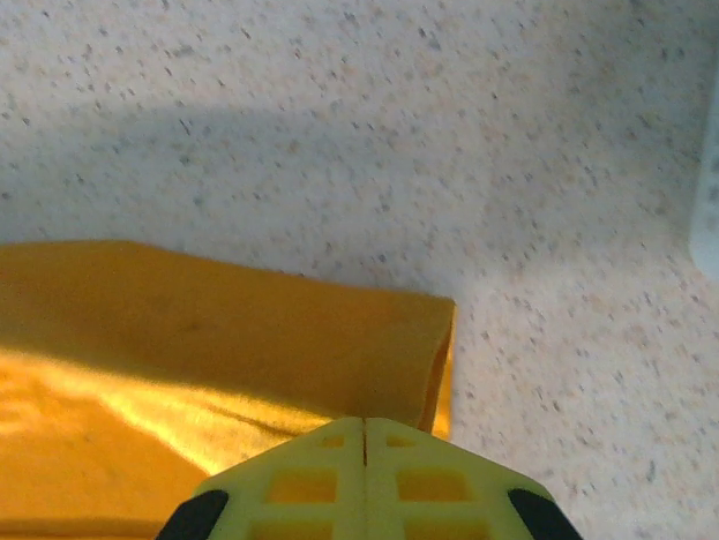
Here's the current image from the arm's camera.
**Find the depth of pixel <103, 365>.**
About 6.0in.

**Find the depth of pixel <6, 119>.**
About 7.1in.

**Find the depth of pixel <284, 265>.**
About 7.1in.

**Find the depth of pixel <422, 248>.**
About 7.1in.

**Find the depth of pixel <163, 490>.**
About 6.9in.

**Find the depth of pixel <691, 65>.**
About 7.2in.

